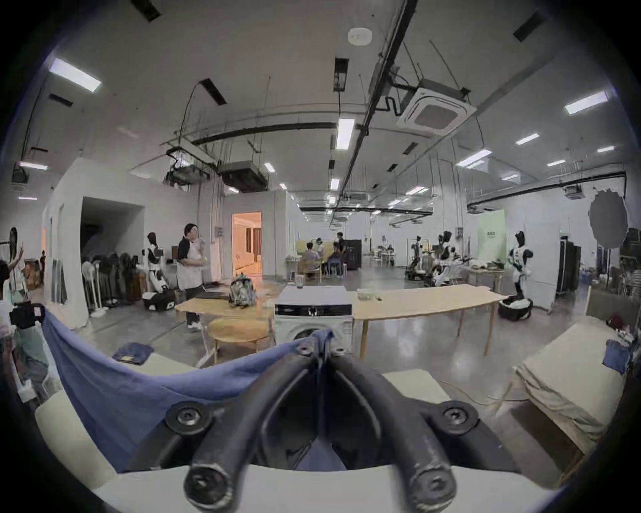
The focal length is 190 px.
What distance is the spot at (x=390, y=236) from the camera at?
787.8 centimetres
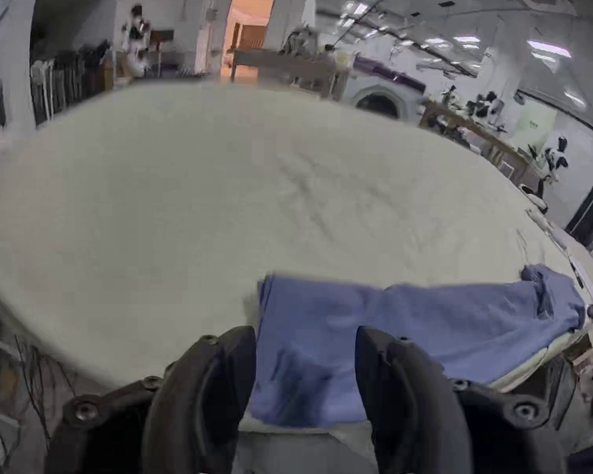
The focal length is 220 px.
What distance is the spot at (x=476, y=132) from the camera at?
137.3 centimetres
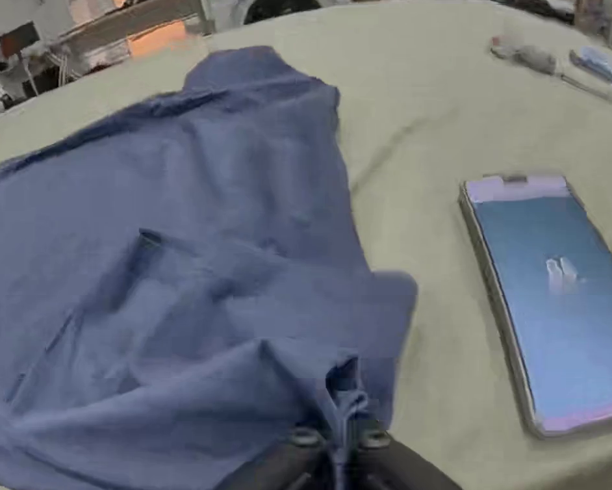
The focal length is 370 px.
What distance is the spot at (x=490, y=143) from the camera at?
25.2 centimetres
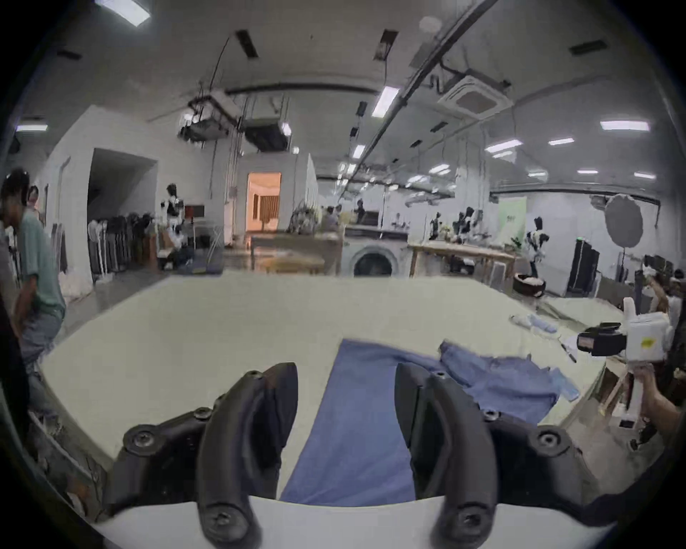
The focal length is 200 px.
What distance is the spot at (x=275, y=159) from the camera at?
570.2 centimetres
